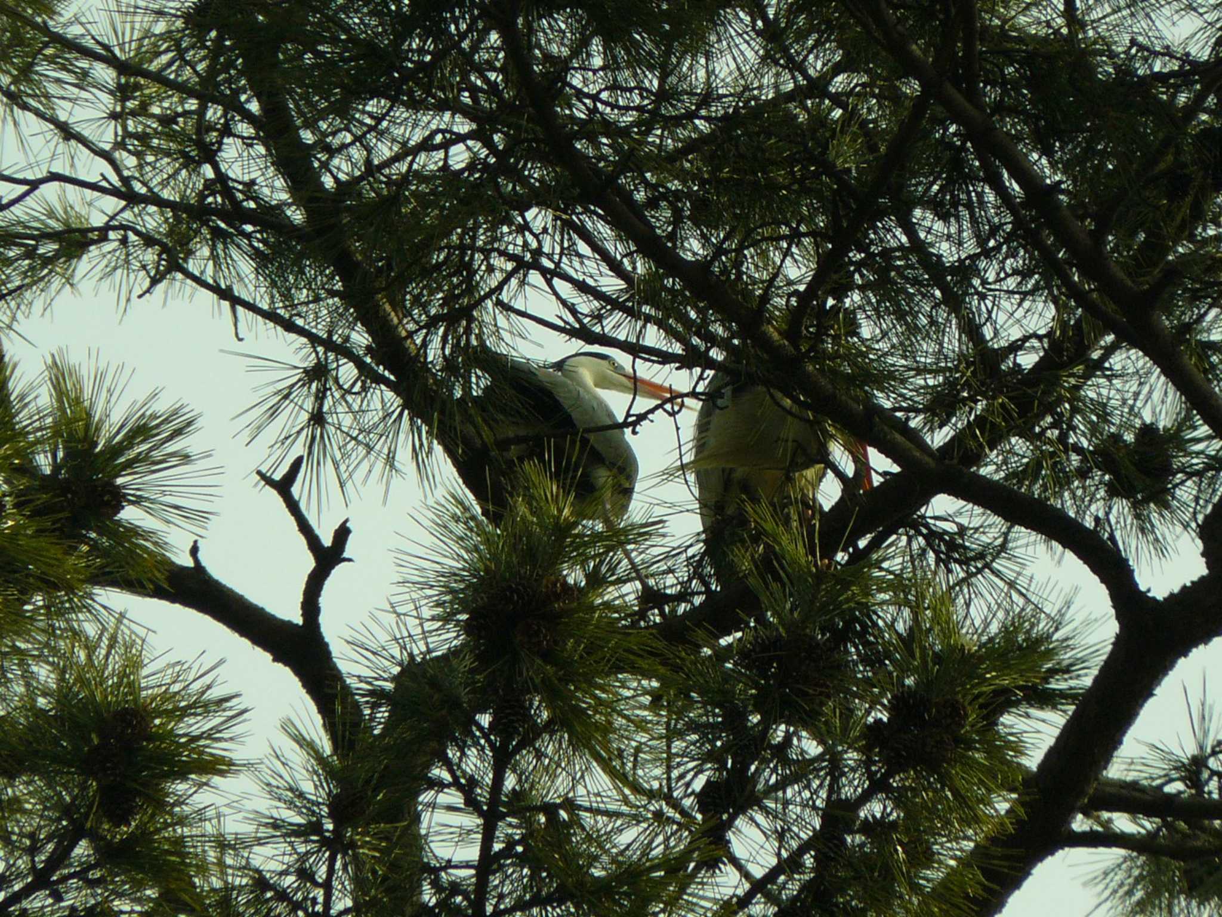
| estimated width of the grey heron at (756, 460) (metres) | 0.29 |
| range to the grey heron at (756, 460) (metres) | 3.53 |
